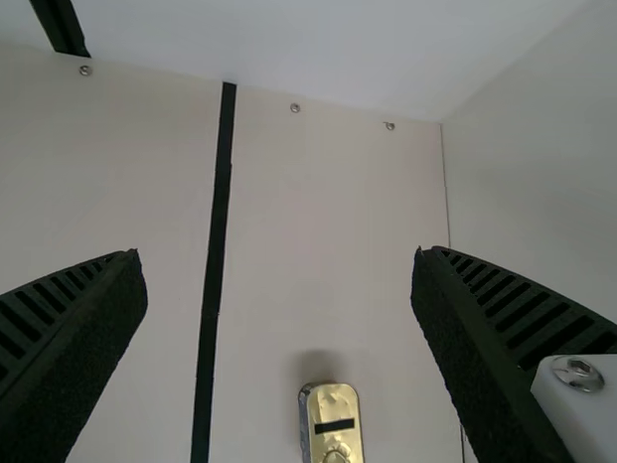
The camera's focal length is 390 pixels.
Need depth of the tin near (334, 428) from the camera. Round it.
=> About 39 cm
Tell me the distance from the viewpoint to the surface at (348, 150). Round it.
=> About 53 cm
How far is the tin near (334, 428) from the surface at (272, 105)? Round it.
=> About 39 cm
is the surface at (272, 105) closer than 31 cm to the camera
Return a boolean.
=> False
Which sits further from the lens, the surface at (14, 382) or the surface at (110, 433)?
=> The surface at (110, 433)
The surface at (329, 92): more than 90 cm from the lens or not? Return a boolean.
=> False
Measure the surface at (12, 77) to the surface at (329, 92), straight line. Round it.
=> About 37 cm
